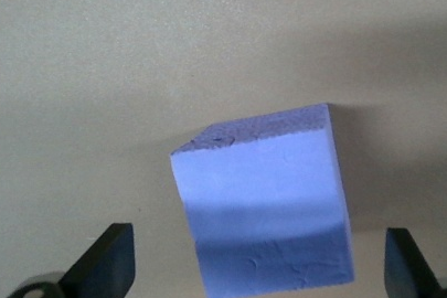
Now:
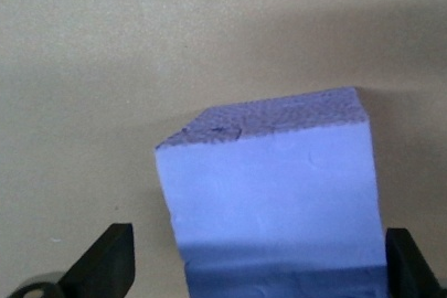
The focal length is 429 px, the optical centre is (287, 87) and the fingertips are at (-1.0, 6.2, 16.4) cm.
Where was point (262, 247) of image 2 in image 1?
[252, 225]
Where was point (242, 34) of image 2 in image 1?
[236, 64]
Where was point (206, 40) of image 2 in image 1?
[208, 70]
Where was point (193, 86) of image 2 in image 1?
[199, 107]
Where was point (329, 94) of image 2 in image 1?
[306, 109]
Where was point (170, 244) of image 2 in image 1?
[182, 233]
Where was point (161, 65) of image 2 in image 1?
[173, 91]
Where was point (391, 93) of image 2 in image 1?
[356, 107]
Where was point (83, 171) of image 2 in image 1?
[112, 180]
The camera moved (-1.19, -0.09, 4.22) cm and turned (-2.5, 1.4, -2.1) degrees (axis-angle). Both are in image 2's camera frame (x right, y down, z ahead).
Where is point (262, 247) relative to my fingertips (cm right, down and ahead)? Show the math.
Same point in image 1: (252, 225)
Lens distortion: small
Corrected for the turn = (252, 225) rotated by (2.5, -1.4, 2.1) degrees = (237, 203)
Shift in y = 203 - 247 = -44 px
Pixels from centre = 203 - 87 = 116 px
Depth = (focal length × move down - pixels from centre × move ahead) / shift = (429 × (-0.09) - 116 × 4.22) / (-44) = (-38.61 - 489.52) / (-44) = -528.13 / (-44) = 12.0 cm
Right of the camera = (x - centre x) × depth / focal length = (262 - 287) × 12.0 / 429 = -0.7 cm
Down from the camera = (y - centre y) × depth / focal length = (247 - 87) × 12.0 / 429 = 4.5 cm
From the fingertips = (right, down, depth) - fingertips = (-0.7, 4.5, 12.0) - (-1.0, 6.2, 16.4) = (0.3, -1.7, -4.4) cm
Is that point where the fingertips would close? no
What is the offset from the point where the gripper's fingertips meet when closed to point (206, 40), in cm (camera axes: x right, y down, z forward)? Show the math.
Same point in image 1: (208, 70)
Lens distortion: small
Corrected for the turn = (208, 70) rotated by (2.5, -1.4, 2.1) degrees = (198, 48)
Shift in x = 198 - 206 = -8 px, too small to triangulate
Estimated depth ≈ 17.3 cm
Right of the camera = (x - centre x) × depth / focal length = (206 - 287) × 17.3 / 429 = -3.3 cm
Down from the camera = (y - centre y) × depth / focal length = (40 - 87) × 17.3 / 429 = -1.9 cm
From the fingertips = (right, down, depth) - fingertips = (-3.3, -1.9, 17.3) - (-1.0, 6.2, 16.4) = (-2.3, -8.1, 0.9) cm
Is that point where the fingertips would close? no
